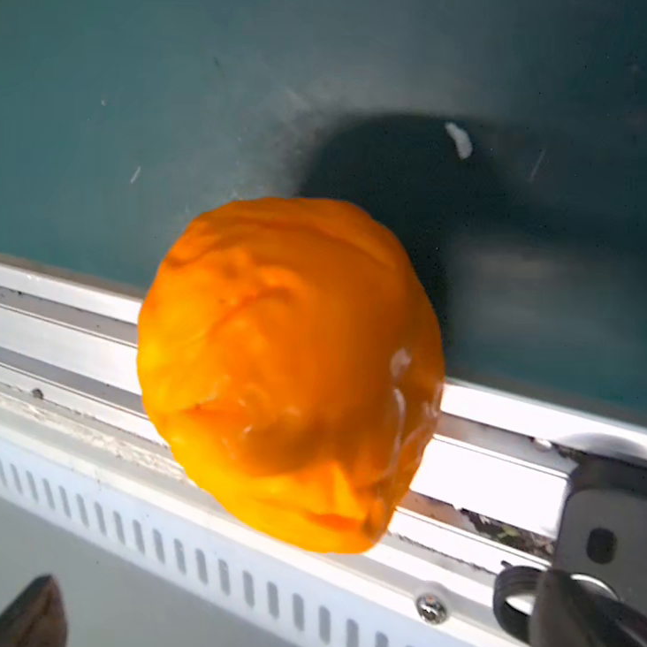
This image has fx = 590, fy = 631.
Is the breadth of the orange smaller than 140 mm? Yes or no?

Yes.

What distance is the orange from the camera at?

Approximately 112 mm.

